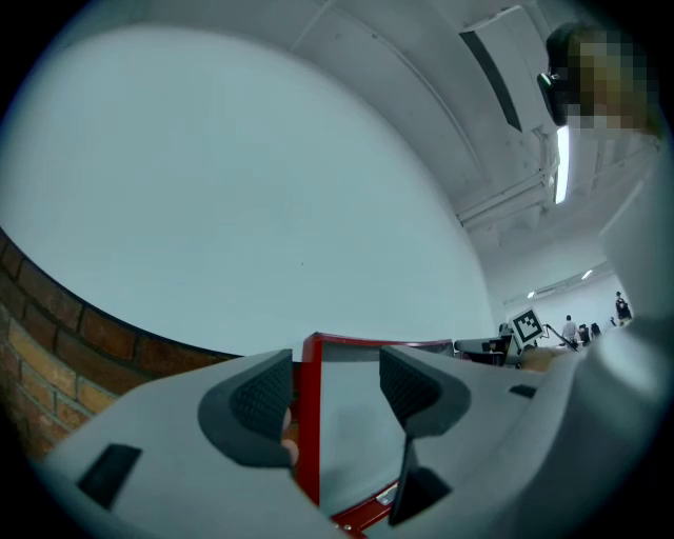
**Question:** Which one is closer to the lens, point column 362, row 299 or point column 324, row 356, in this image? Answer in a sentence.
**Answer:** Of point column 362, row 299 and point column 324, row 356, nearest the camera position is point column 324, row 356.

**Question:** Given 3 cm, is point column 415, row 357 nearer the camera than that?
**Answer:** nope

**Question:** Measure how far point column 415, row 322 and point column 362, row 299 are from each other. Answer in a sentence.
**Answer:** The segment joining point column 415, row 322 and point column 362, row 299 has a length of 15.9 cm.

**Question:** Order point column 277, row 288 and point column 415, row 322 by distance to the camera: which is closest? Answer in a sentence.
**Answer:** Point column 277, row 288 and point column 415, row 322 differ in depth, and the closer of them is point column 277, row 288.

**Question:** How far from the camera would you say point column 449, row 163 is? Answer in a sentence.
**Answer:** The distance from the camera to point column 449, row 163 comes out to 127.2 cm.

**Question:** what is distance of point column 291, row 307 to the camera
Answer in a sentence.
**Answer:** By my estimate, point column 291, row 307 is 15.9 cm from the camera.

